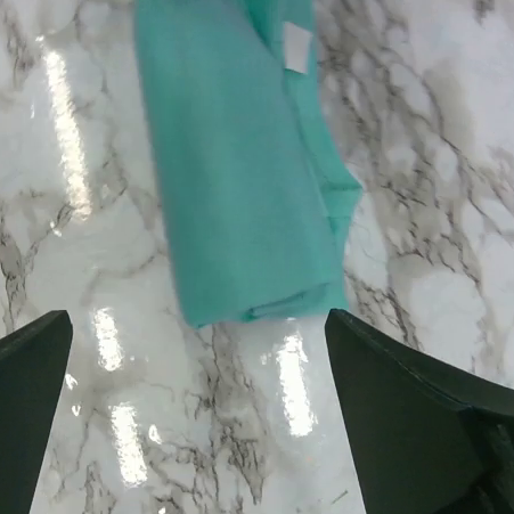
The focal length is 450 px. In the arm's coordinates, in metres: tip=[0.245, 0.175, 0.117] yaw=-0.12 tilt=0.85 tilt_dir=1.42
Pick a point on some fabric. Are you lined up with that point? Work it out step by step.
Fabric: pixel (259, 190)
Going straight down, the gripper lands at: (197, 303)
Error right in the image ~ 0.028 m
Error up in the image ~ 0.050 m
Image right, in the arm's axes = (cos(yaw), sin(yaw)) = (cos(-0.12), sin(-0.12)) = (0.993, -0.120)
Image up, in the arm's axes = (-sin(yaw), cos(yaw)) = (0.120, 0.993)
Move = error right * image right + error up * image up = 0.028 * (0.993, -0.120) + 0.050 * (0.120, 0.993) = (0.034, 0.046) m
New position = tip + move = (0.245, 0.175) + (0.034, 0.046) = (0.279, 0.221) m
Length of the move = sqrt(0.034**2 + 0.046**2) = 0.057 m
Lined up (within 0.02 m)? 0.057 >= 0.02, so no
